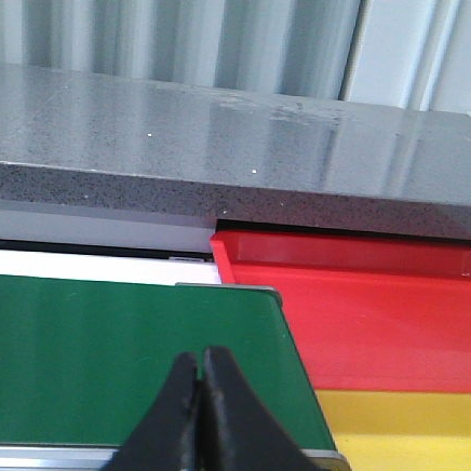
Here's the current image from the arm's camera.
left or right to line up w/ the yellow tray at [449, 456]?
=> Right
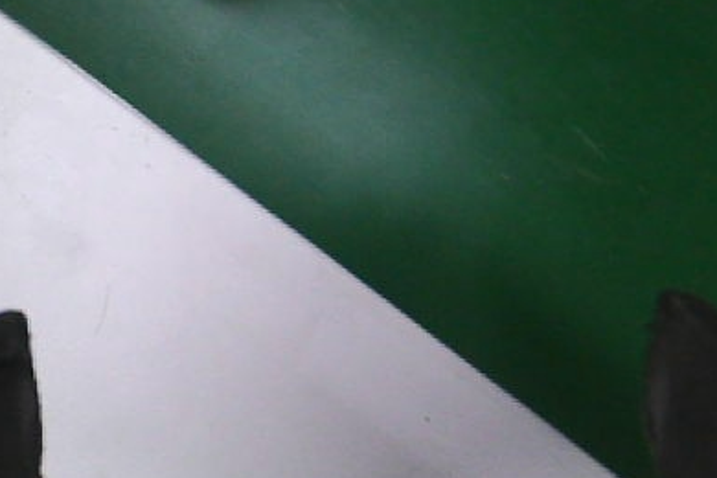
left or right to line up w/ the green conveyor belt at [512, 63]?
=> Right
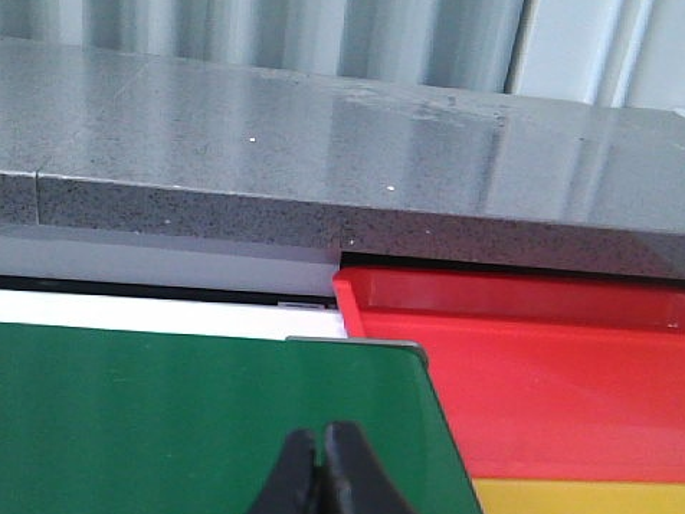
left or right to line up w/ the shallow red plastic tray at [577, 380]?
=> Right
